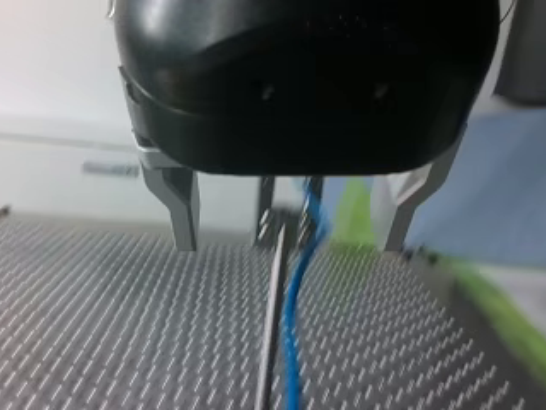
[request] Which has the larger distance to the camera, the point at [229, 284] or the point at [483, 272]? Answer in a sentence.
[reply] The farther one is the point at [483, 272].
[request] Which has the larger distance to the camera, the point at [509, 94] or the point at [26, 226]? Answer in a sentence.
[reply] The farther one is the point at [509, 94].
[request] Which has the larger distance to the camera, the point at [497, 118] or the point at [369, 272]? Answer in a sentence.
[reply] The farther one is the point at [497, 118].
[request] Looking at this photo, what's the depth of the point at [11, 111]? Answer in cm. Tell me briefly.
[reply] About 129.3 cm from the camera.
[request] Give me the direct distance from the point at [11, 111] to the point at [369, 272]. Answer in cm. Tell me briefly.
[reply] ~110.2 cm
